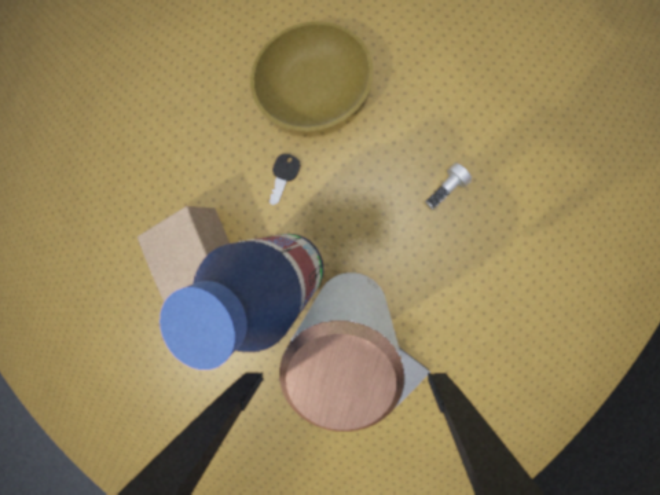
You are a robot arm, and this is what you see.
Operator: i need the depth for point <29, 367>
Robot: 31.6 centimeters
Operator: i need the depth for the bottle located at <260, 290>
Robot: 13.7 centimeters
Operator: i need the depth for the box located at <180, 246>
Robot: 22.3 centimeters
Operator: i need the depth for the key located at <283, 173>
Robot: 25.8 centimeters
